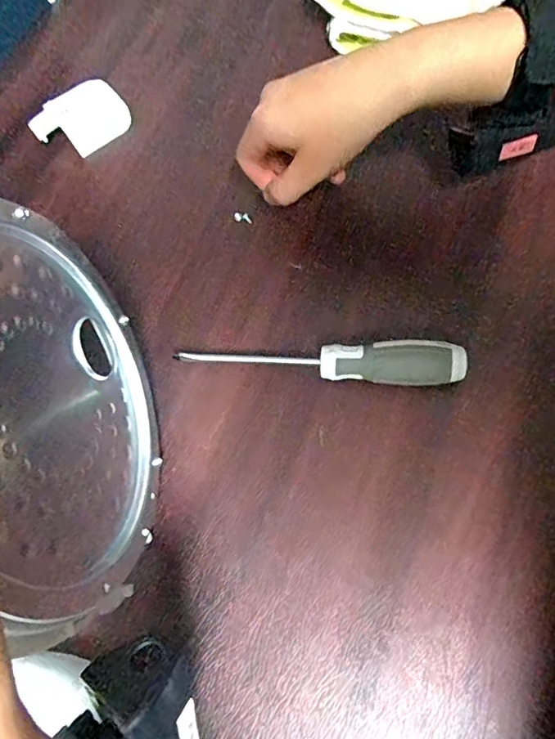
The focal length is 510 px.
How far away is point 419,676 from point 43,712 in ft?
0.616

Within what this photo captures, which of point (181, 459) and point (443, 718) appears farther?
point (181, 459)

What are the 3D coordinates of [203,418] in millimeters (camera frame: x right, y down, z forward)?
(-49, 32, 339)

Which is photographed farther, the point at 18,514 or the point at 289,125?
the point at 289,125

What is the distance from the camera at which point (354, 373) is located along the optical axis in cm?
32.1

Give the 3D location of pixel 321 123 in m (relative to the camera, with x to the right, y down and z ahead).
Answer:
(0.027, -0.150, 0.310)

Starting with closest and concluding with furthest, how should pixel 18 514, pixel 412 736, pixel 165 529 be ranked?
pixel 18 514 < pixel 412 736 < pixel 165 529

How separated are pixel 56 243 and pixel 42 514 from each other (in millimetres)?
139

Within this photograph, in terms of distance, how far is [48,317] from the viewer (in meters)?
0.255

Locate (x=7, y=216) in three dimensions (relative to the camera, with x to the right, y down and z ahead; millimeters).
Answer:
(-124, -71, 236)

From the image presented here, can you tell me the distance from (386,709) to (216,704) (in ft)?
0.293

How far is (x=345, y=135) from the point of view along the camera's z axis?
1.023 feet

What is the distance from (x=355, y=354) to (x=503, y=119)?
0.623ft

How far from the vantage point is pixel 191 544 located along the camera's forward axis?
304mm

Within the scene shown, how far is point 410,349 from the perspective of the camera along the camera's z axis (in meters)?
0.316

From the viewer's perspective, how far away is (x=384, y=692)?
26.7 centimetres

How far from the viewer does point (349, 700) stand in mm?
267

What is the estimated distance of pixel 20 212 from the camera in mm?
241

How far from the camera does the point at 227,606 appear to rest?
0.953 feet

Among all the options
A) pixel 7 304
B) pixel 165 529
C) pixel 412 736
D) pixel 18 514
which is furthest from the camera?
pixel 165 529

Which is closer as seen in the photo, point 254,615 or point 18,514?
point 18,514

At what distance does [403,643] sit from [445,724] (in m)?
0.040

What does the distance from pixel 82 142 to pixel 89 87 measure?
0.212 ft
